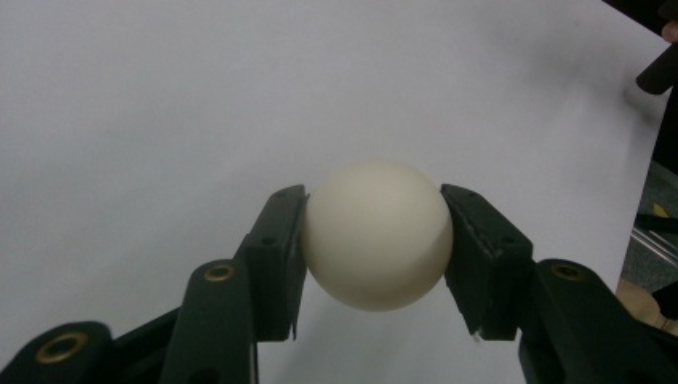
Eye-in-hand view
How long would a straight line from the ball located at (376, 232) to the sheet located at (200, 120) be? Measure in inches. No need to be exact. About 6 inches.
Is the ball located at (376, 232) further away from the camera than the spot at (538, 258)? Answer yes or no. No.
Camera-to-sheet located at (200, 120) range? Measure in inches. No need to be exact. About 8 inches.
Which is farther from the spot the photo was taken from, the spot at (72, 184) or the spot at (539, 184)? The spot at (539, 184).
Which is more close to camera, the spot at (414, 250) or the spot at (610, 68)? The spot at (414, 250).
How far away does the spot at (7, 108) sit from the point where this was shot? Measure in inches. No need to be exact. About 7 inches.
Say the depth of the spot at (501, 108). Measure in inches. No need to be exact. About 10 inches.
